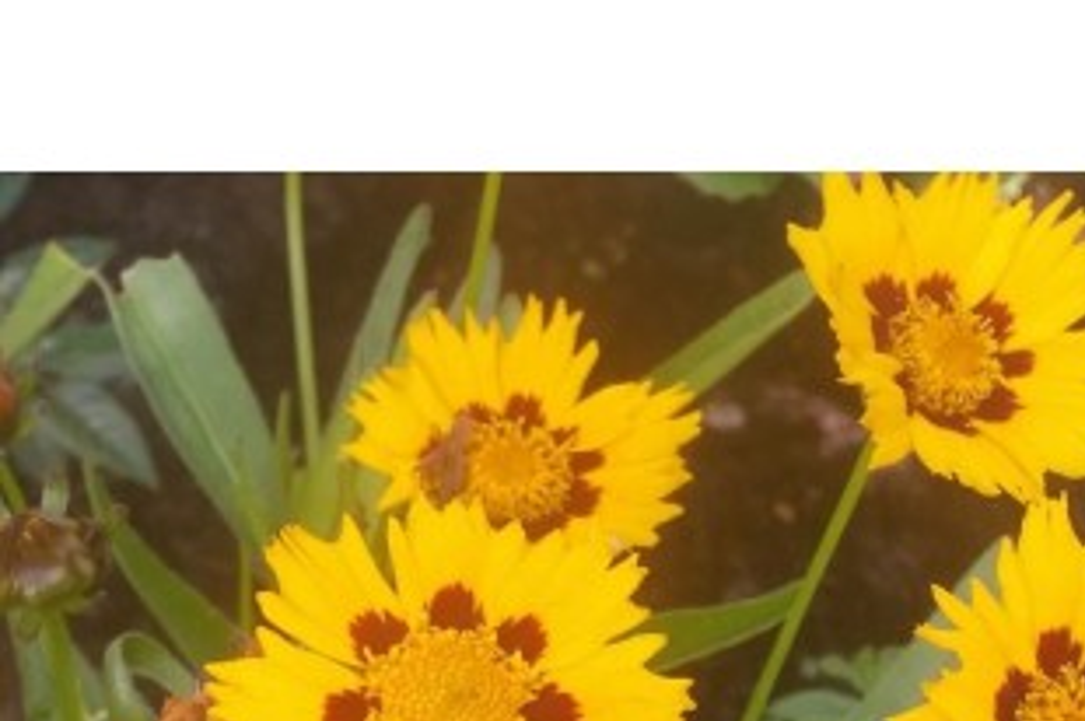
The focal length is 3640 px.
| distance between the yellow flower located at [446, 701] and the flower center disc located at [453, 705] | 0.001 metres. |
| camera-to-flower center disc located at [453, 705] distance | 0.377 metres. |
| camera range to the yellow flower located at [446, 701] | 0.376 metres. |
